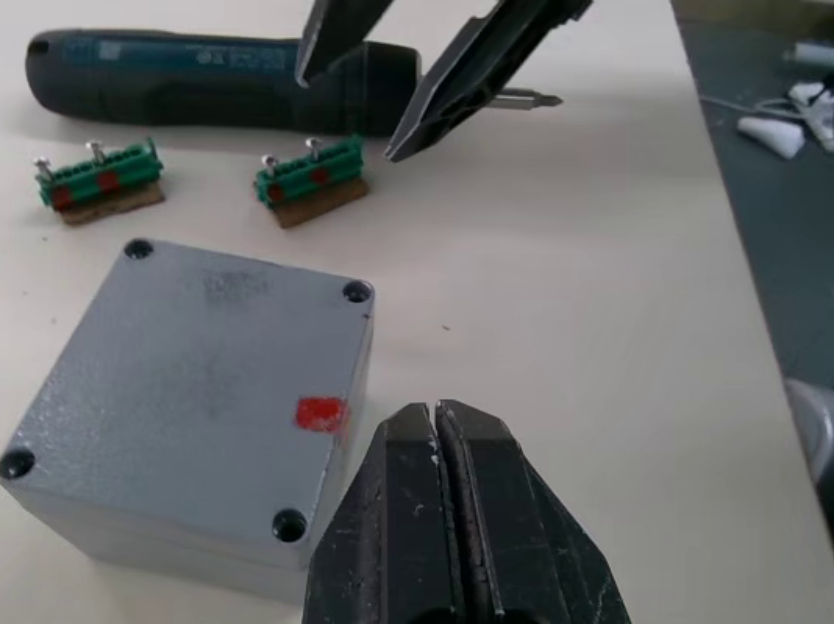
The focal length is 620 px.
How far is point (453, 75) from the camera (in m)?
0.20
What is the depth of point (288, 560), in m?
0.13
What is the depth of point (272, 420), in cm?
14.1
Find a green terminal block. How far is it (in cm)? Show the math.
Position in the image: (302, 187)
Edge pixels: (260, 199), (361, 158)
Apparent span = sqrt((361 - 260)^2 + (199 - 158)^2) = 109 px
True span ≈ 4.6 cm
Depth = focal length * true span / apparent span = 620 * 4.6 / 109 = 26.2 cm
